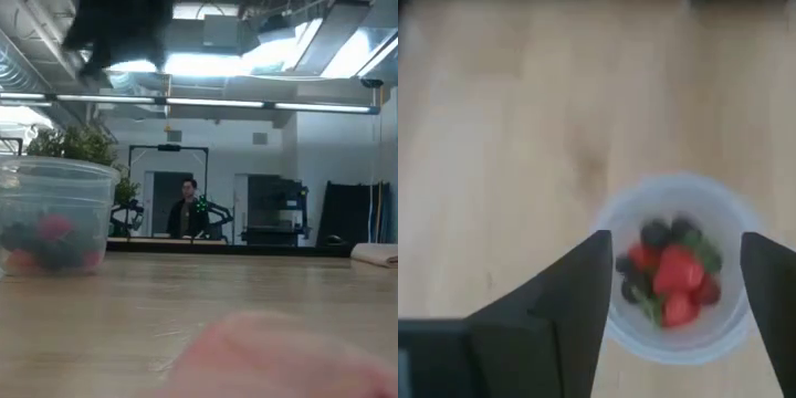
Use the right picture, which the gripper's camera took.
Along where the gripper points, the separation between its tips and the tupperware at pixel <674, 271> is 11.7 centimetres.
